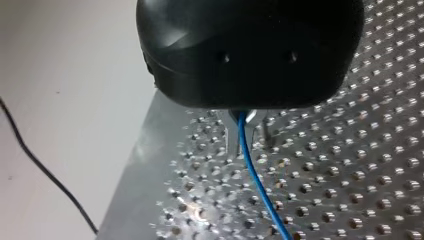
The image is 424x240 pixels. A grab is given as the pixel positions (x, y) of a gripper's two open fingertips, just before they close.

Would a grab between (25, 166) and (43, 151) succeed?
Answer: Yes

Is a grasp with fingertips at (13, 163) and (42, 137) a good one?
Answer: Yes

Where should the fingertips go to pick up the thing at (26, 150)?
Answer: [[22, 161], [39, 146]]

